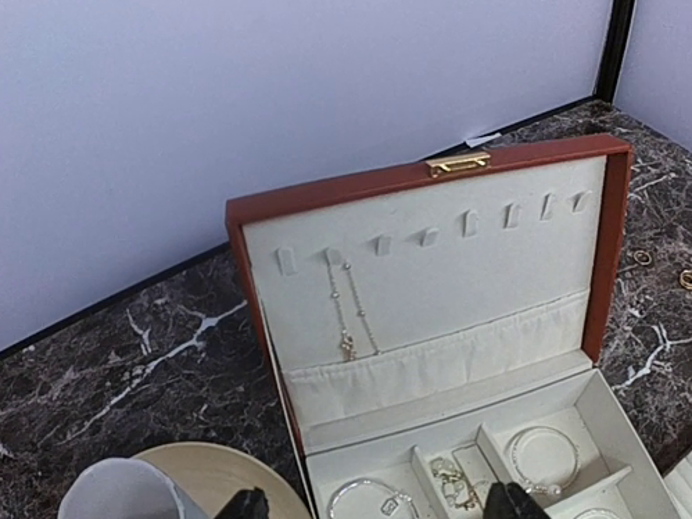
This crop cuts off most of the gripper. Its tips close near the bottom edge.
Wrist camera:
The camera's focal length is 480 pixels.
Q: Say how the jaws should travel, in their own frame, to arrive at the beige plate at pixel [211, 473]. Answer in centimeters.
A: 12.3 cm left; 19.5 cm down; 16.7 cm forward.
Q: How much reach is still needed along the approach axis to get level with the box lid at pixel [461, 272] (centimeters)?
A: About 18.8 cm.
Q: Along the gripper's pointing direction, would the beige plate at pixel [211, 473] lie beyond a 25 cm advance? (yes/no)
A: No.
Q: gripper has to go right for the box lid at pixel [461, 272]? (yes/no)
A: Yes.
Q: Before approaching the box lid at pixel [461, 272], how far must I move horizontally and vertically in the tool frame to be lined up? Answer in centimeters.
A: 5.1 cm right; 3.4 cm down.
